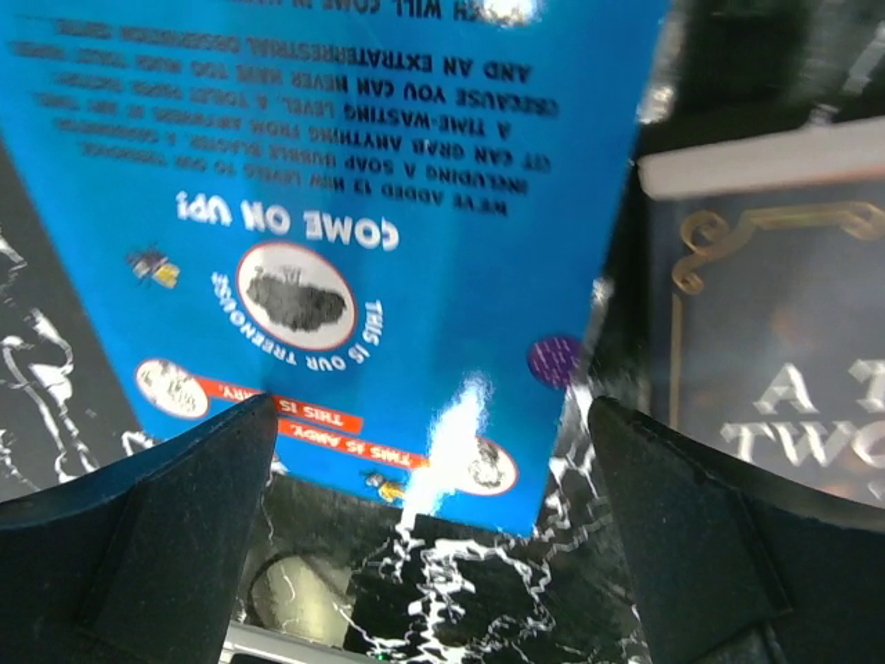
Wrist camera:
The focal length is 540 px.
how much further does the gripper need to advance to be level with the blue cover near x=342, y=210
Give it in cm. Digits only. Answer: 0.6
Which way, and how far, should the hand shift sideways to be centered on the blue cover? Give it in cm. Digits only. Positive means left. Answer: +1.8
